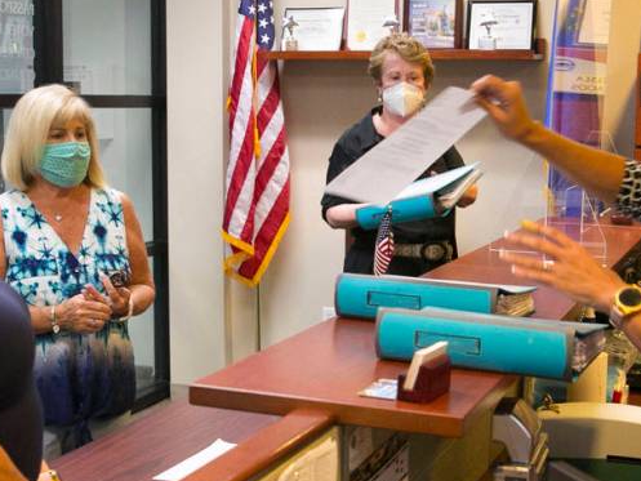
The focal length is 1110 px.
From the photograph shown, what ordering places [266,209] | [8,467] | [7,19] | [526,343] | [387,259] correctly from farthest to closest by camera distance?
[266,209] > [7,19] > [387,259] > [526,343] > [8,467]

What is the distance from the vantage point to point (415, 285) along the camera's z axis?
2.03 meters

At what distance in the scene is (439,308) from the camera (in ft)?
6.34

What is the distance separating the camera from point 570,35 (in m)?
4.54

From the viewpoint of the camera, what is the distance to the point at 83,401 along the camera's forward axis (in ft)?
9.58

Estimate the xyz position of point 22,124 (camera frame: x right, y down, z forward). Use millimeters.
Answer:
(-758, -294, 2871)

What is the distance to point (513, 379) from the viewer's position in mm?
1736

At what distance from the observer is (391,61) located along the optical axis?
12.5ft

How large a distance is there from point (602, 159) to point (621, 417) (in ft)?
1.72

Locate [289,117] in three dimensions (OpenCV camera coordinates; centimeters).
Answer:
(-16, -63, 576)

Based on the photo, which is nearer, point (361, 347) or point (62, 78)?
point (361, 347)

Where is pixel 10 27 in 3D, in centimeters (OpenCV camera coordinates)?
(-131, -90, 480)

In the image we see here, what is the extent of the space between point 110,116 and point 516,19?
79.6 inches

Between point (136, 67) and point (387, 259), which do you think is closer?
point (387, 259)

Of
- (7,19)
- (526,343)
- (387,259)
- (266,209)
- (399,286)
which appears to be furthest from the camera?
(266,209)

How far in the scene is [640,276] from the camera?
4.47m

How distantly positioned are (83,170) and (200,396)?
1468mm

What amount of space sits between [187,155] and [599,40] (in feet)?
7.12

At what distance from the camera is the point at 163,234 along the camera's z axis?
19.4 ft

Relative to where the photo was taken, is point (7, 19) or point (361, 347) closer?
point (361, 347)

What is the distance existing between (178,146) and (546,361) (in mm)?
4356

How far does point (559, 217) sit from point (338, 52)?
71.0 inches

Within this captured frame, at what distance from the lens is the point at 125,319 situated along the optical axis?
3.07 m
